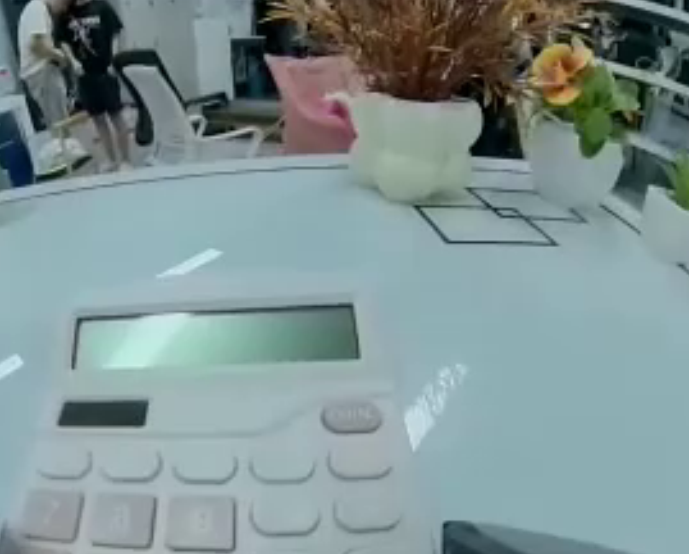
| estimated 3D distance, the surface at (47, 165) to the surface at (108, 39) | 155 cm. |
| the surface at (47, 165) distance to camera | 163 cm. |
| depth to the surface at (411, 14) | 26 cm. |
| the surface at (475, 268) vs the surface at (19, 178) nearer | The surface at (475, 268). |
